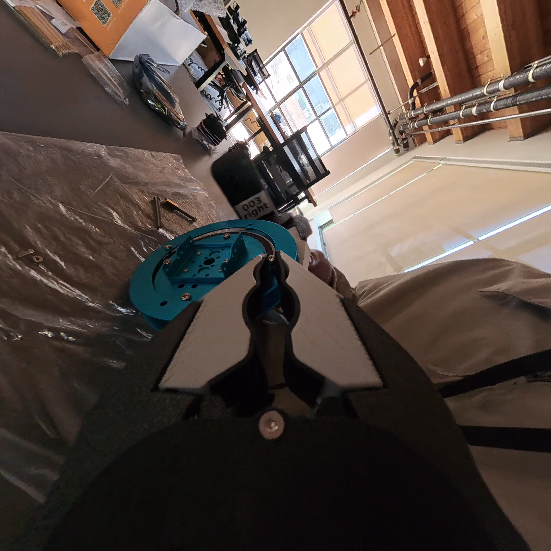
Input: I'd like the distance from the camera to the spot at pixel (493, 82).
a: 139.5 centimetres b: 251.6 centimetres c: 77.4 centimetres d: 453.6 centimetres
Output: b
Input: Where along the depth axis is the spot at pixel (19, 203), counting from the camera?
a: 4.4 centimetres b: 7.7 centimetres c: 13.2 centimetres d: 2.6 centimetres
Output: c
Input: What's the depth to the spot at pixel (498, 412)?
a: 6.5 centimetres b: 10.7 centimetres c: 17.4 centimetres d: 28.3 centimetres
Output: c
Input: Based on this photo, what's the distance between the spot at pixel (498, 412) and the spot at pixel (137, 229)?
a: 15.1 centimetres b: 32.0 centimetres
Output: b
